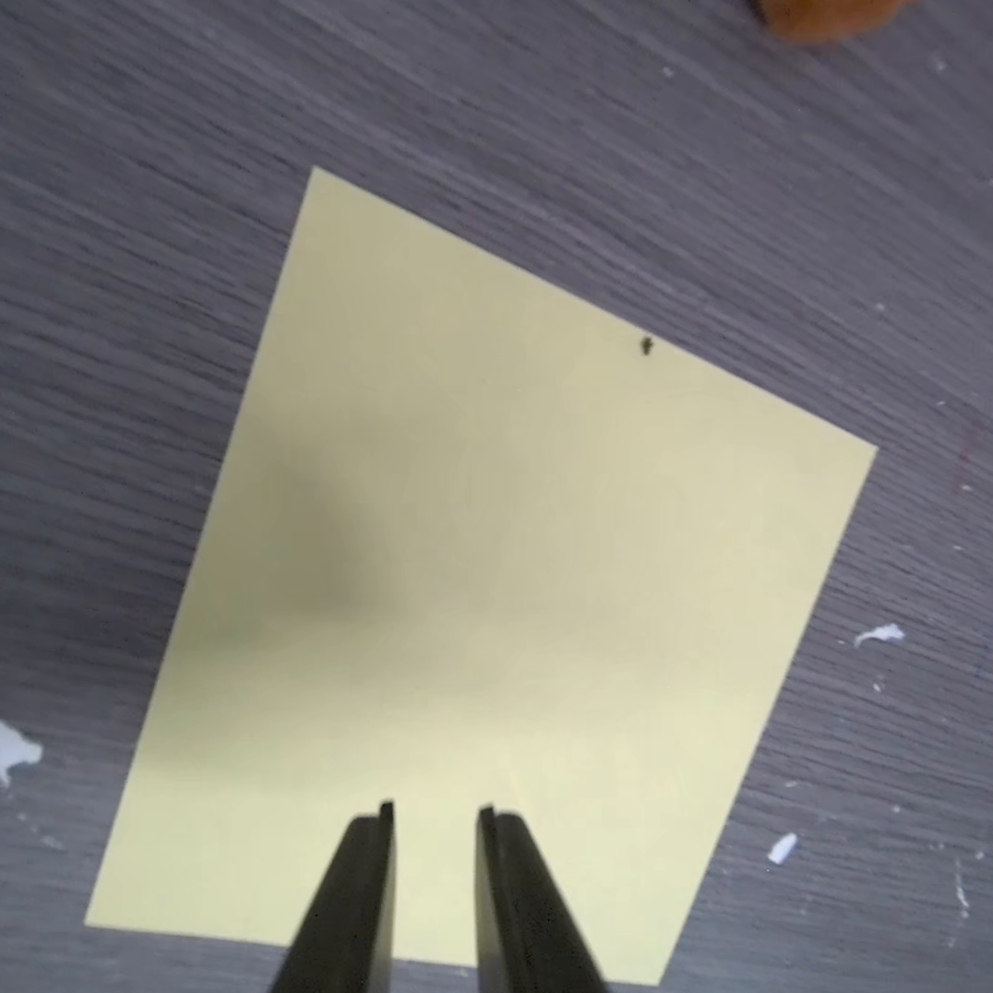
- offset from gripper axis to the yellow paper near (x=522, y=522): right by 2.3 cm and up by 2.7 cm
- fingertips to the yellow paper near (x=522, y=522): 6.4 cm
